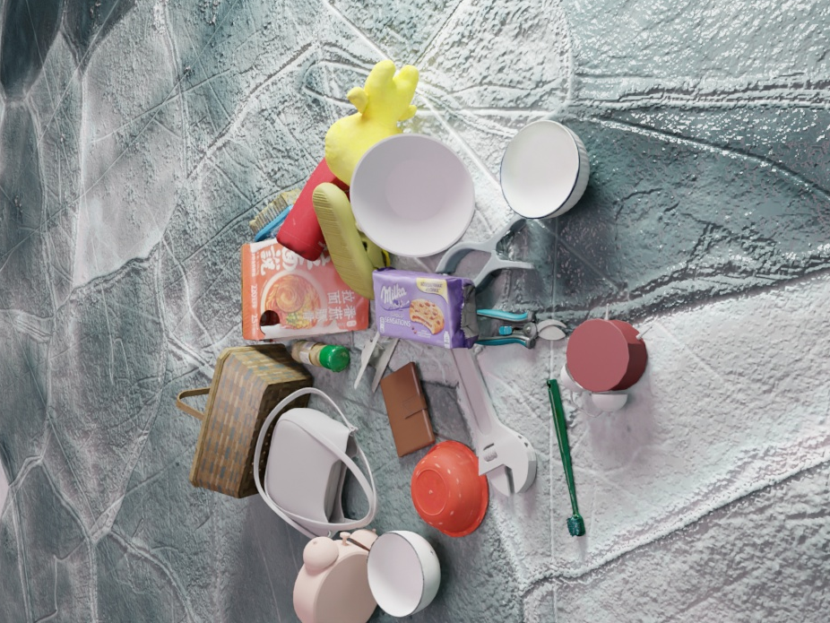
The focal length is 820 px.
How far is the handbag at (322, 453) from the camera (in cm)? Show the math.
Endpoints: (312, 387), (313, 538)
Real size ≈ 23.2 cm
Size in the image = sqrt((313 - 312)^2 + (538 - 387)^2) = 151 px
Distance = focal length * real size / size in the image = 820 * 23.2 / 151 = 126.0 cm
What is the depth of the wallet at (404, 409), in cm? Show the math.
Endpoints: (397, 369), (417, 450)
Real size ≈ 12.1 cm
Size in the image = sqrt((417 - 397)^2 + (450 - 369)^2) = 83 px
Distance = focal length * real size / size in the image = 820 * 12.1 / 83 = 119.5 cm
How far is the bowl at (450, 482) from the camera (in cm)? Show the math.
Endpoints: (450, 440), (450, 536)
Real size ≈ 13.1 cm
Size in the image = 536 - 440 = 96 px
Distance = focal length * real size / size in the image = 820 * 13.1 / 96 = 111.9 cm
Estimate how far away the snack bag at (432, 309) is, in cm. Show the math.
Endpoints: (373, 306), (477, 317)
Real size ≈ 14.3 cm
Size in the image = sqrt((477 - 373)^2 + (317 - 306)^2) = 105 px
Distance = focal length * real size / size in the image = 820 * 14.3 / 105 = 111.7 cm
